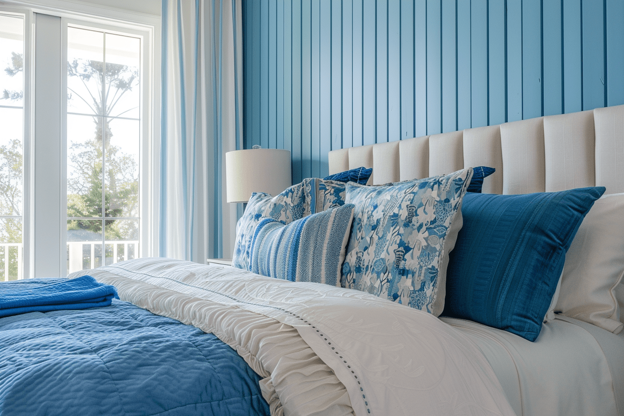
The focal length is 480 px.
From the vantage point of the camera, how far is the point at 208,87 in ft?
11.9

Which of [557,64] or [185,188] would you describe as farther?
[185,188]

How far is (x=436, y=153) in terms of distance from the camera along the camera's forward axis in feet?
6.22

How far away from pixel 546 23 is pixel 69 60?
317cm

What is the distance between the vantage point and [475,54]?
1.89 metres

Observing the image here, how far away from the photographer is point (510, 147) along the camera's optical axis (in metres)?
1.63

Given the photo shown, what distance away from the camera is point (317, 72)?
2.86m

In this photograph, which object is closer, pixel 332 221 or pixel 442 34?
pixel 332 221

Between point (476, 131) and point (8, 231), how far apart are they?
3087 millimetres

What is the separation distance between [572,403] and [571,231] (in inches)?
15.5

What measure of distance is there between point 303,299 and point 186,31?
3121 mm

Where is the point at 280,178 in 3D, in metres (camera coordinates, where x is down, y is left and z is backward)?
(-0.19, 0.19, -2.94)

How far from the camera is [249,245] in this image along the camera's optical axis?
5.98 feet

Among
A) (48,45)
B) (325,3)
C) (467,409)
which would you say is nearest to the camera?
(467,409)

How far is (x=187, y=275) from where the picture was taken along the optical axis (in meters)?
1.49

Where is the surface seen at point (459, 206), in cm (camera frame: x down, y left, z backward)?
(0, -39, -125)

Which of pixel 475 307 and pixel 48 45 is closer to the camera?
pixel 475 307

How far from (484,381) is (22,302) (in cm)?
115

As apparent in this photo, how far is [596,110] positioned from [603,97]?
0.10m

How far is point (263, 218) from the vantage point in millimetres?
1834

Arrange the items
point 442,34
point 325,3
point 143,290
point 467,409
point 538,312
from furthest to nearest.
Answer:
point 325,3, point 442,34, point 143,290, point 538,312, point 467,409

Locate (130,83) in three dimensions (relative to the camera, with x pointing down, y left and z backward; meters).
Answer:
(-0.95, 1.39, -3.63)

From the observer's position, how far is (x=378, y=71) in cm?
238
